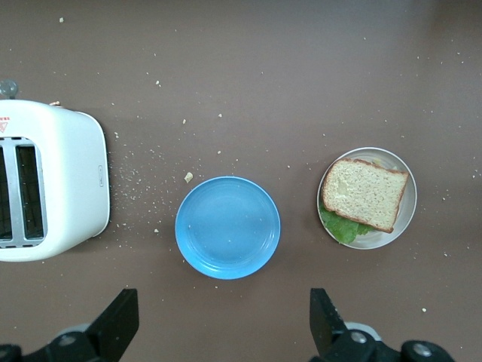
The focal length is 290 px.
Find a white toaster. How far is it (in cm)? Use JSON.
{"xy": [54, 179], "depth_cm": 39.1}
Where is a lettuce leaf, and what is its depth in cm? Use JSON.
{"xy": [345, 229], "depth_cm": 54.5}
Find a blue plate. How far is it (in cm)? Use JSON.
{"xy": [228, 225], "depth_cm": 56.5}
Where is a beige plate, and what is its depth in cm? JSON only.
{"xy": [375, 239], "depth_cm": 57.7}
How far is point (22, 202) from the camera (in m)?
0.40
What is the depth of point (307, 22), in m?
0.54
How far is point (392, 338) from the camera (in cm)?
60.7
